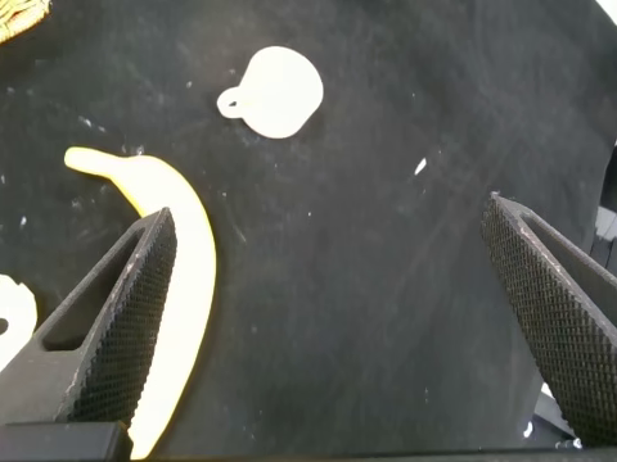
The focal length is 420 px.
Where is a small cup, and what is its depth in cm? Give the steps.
Position in the image: (275, 98)
Edges: (249, 125), (305, 58)
Size in pixels = √((305 - 249)² + (125 - 58)²) = 87 px
True size ≈ 6.3 cm
Distance = focal length × true size / size in pixels = 420 × 6.3 / 87 = 30.4 cm
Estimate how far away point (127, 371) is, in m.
0.086
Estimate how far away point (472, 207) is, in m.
0.375
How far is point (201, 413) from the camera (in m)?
0.235
